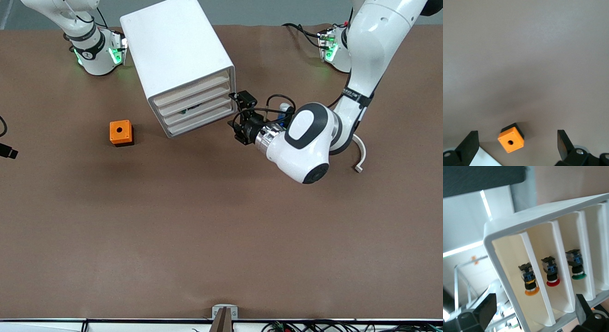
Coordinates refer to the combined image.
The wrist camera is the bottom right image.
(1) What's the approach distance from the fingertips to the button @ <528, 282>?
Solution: 15.9 cm.
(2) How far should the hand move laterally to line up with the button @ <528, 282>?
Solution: Left: 2.9 cm.
